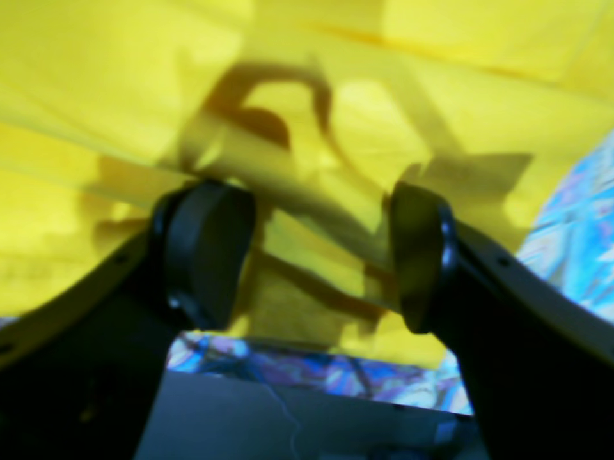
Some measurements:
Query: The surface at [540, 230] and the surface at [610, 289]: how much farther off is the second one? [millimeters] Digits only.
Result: 35
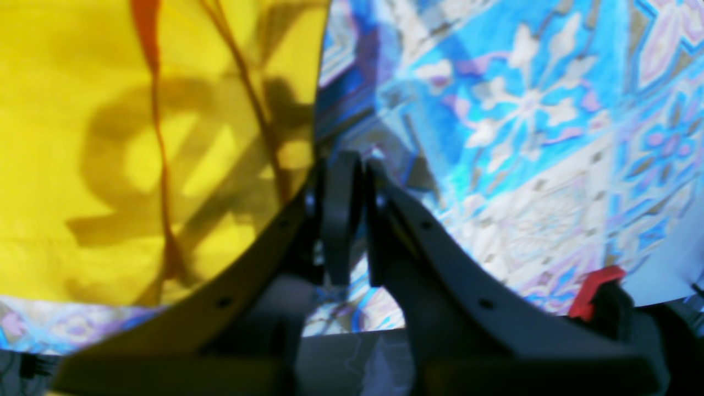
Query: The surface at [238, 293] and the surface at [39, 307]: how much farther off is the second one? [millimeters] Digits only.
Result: 56
